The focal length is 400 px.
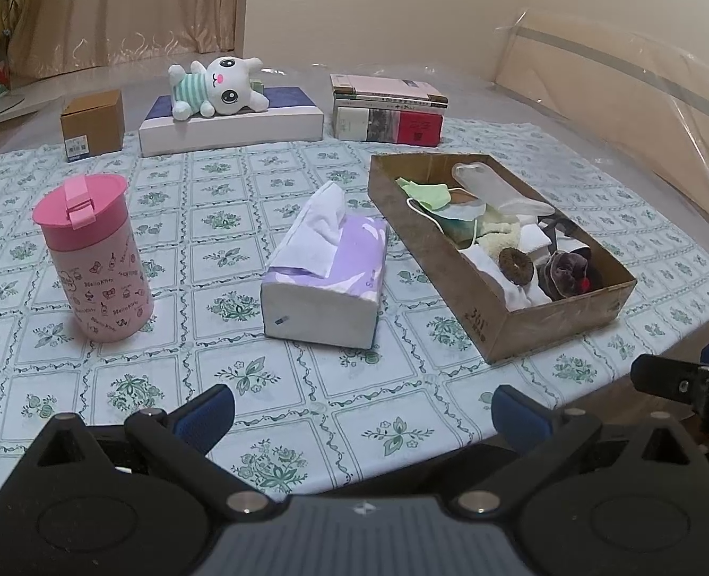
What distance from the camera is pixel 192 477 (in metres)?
0.07

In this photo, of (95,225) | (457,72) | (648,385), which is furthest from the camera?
(457,72)

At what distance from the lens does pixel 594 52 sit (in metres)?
1.17

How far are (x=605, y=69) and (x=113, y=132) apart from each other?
1.63m

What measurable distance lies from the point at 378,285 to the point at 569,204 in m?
0.57

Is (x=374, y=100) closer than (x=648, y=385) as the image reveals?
No

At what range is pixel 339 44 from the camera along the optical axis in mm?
1411

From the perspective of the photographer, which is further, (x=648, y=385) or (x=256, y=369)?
(x=256, y=369)

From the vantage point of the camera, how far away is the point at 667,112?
93.5 cm

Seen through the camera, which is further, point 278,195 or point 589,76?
point 589,76

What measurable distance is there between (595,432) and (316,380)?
26.8cm

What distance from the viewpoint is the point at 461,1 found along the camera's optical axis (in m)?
1.40

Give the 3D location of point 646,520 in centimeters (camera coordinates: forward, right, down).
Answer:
(4.3, 4.8, 3.8)

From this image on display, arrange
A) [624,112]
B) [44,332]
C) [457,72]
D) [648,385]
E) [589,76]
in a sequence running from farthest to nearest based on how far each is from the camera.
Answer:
[457,72], [589,76], [624,112], [44,332], [648,385]

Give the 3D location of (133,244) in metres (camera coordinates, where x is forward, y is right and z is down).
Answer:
(0.323, -0.203, -0.040)

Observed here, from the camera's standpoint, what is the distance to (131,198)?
1.724ft

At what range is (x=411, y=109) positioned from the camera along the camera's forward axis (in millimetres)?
751

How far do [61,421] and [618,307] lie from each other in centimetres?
50.5

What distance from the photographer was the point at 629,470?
0.06 metres

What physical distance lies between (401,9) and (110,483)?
1810 millimetres

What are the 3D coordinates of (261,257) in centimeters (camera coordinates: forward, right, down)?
(44.6, -10.7, -3.5)

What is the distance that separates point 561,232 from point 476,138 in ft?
1.71

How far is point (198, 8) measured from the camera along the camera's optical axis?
161.3 centimetres
